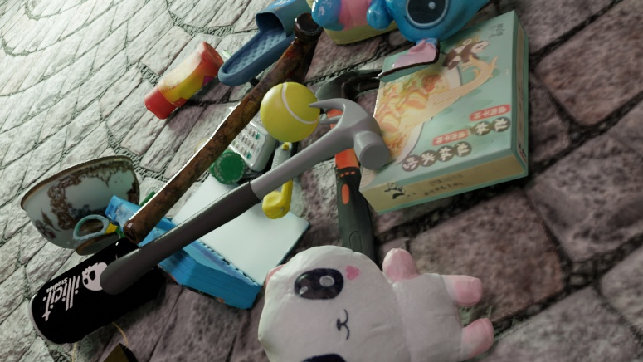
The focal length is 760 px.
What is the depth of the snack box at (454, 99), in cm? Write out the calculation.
Edge pixels: (513, 11), (376, 212)
True span ≈ 22.6 cm
Apparent span = sqrt((513 - 376)^2 + (212 - 11)^2) = 243 px
Distance = focal length * true span / apparent span = 760 * 22.6 / 243 = 70.7 cm
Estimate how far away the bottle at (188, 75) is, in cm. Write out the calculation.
Edge pixels: (149, 111), (217, 51)
True span ≈ 13.8 cm
Apparent span = sqrt((217 - 149)^2 + (111 - 51)^2) = 91 px
Distance = focal length * true span / apparent span = 760 * 13.8 / 91 = 115.3 cm
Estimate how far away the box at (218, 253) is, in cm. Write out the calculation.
Edge pixels: (113, 196), (272, 267)
True span ≈ 19.6 cm
Apparent span = sqrt((272 - 113)^2 + (267 - 196)^2) = 174 px
Distance = focal length * true span / apparent span = 760 * 19.6 / 174 = 85.6 cm
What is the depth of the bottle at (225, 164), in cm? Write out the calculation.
Edge pixels: (239, 154), (217, 181)
True span ≈ 4.4 cm
Apparent span = sqrt((239 - 217)^2 + (181 - 154)^2) = 35 px
Distance = focal length * true span / apparent span = 760 * 4.4 / 35 = 95.5 cm
